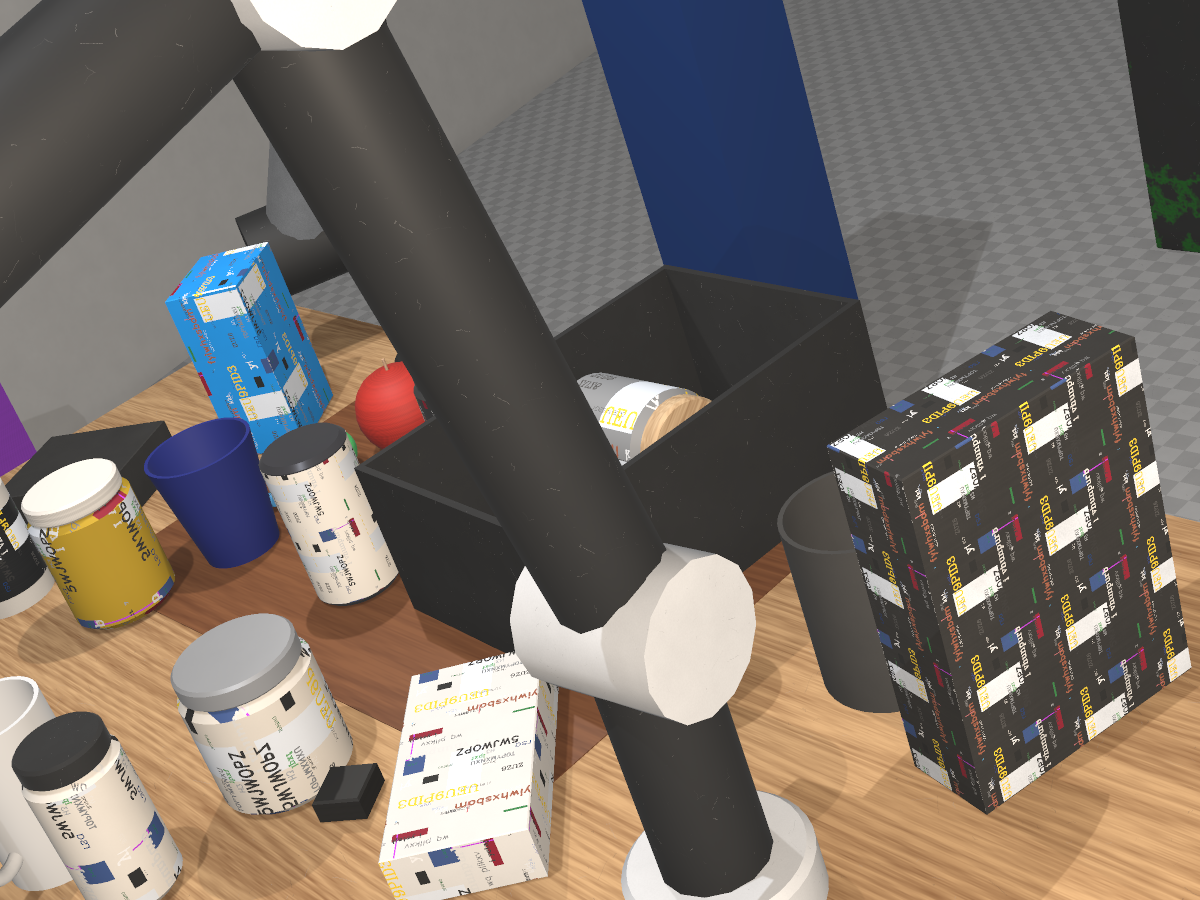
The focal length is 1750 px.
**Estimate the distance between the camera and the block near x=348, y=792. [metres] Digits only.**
1.05

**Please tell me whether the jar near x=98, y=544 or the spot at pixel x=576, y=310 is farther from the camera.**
spot at pixel x=576, y=310

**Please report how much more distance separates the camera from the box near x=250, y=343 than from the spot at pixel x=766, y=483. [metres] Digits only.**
0.33

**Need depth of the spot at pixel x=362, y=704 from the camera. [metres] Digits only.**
1.16

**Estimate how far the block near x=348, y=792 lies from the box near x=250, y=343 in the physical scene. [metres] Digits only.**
0.54

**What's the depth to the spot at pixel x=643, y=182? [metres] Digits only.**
2.62

